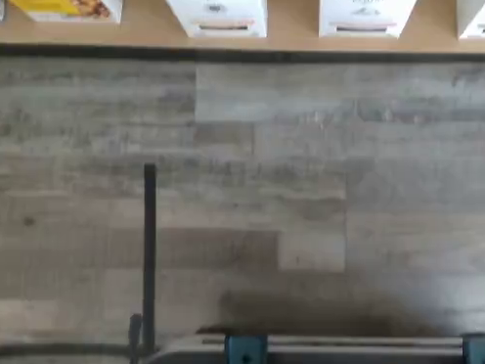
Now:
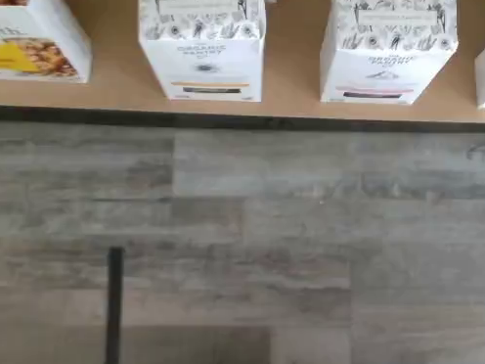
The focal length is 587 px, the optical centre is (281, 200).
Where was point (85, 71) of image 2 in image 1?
[117, 12]
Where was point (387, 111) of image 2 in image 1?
[377, 43]
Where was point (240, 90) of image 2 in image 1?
[247, 27]
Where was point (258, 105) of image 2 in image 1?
[264, 40]
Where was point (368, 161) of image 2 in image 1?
[363, 89]
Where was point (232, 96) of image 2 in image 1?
[241, 32]
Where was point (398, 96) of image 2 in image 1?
[384, 29]
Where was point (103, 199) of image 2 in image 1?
[137, 123]
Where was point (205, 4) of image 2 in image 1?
out of view
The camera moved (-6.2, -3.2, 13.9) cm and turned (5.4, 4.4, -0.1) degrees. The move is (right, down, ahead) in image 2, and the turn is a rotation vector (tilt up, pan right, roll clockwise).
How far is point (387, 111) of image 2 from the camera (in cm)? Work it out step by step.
In image 1: (377, 43)
Lens distortion: small
With the camera's turn undone = (377, 43) rotated by (-5.4, -4.4, 0.1) degrees = (330, 102)
Parallax in x = 330 - 387 = -57 px
Pixels from centre = 330 - 281 = 49 px
Depth = (focal length * move right - pixels from centre * move ahead) / parallax = (587 * (-6.2) - 49 * 13.9) / (-57) = (-3639.4 - 681.1) / (-57) = -4320.5 / (-57) = 75.8 cm
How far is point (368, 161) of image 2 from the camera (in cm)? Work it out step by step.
In image 1: (363, 89)
Lens distortion: small
With the camera's turn undone = (363, 89) rotated by (-5.4, -4.4, 0.1) degrees = (317, 146)
Parallax in x = 317 - 368 = -51 px
Pixels from centre = 317 - 281 = 36 px
Depth = (focal length * move right - pixels from centre * move ahead) / parallax = (587 * (-6.2) - 36 * 13.9) / (-51) = (-3639.4 - 500.4) / (-51) = -4139.8 / (-51) = 81.2 cm
